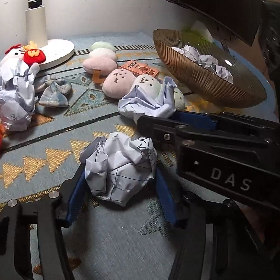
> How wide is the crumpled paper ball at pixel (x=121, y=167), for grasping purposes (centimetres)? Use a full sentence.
The estimated width of the crumpled paper ball at pixel (x=121, y=167) is 5.8 centimetres.
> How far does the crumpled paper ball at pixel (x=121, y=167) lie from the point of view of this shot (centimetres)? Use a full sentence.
Measured from the camera, the crumpled paper ball at pixel (x=121, y=167) is 9.8 centimetres away.
